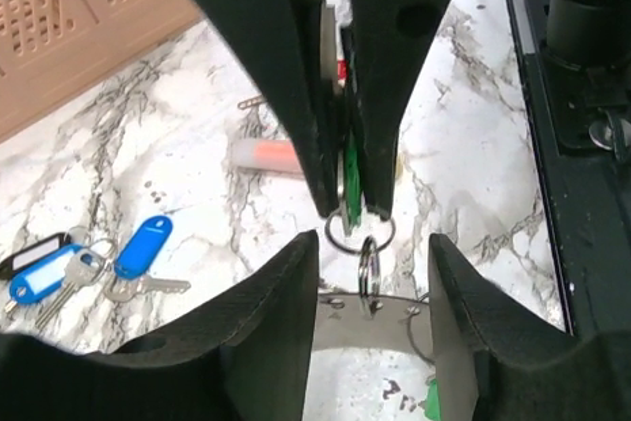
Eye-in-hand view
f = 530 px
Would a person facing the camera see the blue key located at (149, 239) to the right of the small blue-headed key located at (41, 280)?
no
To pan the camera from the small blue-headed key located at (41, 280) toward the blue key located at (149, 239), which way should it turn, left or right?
right
